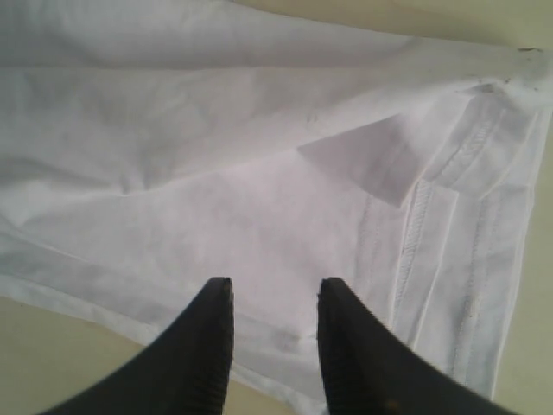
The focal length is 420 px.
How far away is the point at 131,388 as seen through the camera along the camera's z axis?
0.219 feet

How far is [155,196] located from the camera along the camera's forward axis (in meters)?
0.245

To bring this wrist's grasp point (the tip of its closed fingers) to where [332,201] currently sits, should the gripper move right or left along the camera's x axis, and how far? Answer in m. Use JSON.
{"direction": "right", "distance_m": 0.031}

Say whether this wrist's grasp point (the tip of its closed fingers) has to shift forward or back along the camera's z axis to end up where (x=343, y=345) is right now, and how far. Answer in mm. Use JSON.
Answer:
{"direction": "back", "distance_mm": 31}

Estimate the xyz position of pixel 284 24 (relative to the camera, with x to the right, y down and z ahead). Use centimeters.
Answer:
(0.5, -8.8, 22.8)

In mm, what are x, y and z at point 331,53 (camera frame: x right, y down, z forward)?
(29, -72, 224)

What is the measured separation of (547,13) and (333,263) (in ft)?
0.527

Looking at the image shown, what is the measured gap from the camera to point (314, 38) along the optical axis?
0.225 meters

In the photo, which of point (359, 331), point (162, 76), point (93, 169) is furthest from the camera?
point (93, 169)

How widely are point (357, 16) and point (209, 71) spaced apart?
8.1 cm

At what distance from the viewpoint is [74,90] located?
229mm

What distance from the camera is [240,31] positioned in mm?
232

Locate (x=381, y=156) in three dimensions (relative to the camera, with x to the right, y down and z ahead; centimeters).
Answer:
(5.6, -1.8, 22.3)

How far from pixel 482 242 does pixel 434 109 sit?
0.072 meters

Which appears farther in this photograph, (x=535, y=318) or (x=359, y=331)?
(x=535, y=318)

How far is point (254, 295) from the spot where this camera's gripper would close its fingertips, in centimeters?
12.2

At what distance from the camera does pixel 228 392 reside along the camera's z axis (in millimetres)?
245

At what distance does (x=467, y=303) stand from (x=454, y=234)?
3.6 cm

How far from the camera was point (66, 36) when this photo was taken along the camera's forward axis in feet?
0.812

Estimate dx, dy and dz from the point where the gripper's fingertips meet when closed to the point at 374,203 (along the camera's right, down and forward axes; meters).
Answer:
(0.053, -0.025, 0.105)

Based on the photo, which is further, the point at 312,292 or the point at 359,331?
the point at 312,292

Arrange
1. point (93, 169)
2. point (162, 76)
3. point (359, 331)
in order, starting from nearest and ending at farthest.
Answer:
point (359, 331)
point (162, 76)
point (93, 169)

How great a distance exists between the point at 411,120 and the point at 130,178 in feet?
0.517

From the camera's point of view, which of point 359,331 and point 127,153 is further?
point 127,153

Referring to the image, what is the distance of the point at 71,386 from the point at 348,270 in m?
0.184

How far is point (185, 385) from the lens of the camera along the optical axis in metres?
0.069

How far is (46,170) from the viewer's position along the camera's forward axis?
245 millimetres
